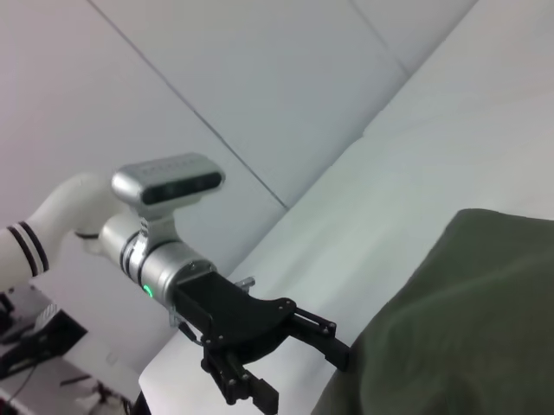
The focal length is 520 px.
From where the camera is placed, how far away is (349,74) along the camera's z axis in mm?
1058

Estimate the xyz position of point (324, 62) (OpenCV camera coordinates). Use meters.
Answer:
(0.083, -0.291, 1.035)

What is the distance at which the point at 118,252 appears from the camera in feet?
1.851

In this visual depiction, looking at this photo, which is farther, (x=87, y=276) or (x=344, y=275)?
(x=87, y=276)

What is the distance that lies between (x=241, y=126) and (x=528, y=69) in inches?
19.34

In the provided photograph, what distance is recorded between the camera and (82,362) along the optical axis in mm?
1641

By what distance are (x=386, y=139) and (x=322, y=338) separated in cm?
53.8

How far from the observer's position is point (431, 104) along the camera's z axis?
2.856ft

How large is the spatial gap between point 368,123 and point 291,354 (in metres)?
0.628

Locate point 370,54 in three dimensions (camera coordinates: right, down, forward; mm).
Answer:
(181, -319, 1074)

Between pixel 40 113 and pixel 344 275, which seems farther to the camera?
pixel 40 113

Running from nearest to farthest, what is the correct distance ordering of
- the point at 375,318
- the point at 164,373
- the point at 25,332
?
the point at 375,318, the point at 164,373, the point at 25,332

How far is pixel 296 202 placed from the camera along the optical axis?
40.56 inches

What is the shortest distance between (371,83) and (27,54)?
63.4 centimetres

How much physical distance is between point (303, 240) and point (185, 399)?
0.945 feet

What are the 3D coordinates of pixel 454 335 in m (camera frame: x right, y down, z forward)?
(0.108, 0.079, 0.332)

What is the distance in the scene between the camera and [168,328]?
36.73 inches

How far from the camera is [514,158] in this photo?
0.553 m

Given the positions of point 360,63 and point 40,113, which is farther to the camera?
point 360,63

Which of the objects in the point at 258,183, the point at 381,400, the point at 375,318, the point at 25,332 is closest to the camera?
the point at 381,400

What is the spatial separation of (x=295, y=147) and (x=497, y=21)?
423 millimetres

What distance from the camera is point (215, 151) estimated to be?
3.165ft

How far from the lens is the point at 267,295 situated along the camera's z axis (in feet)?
2.486
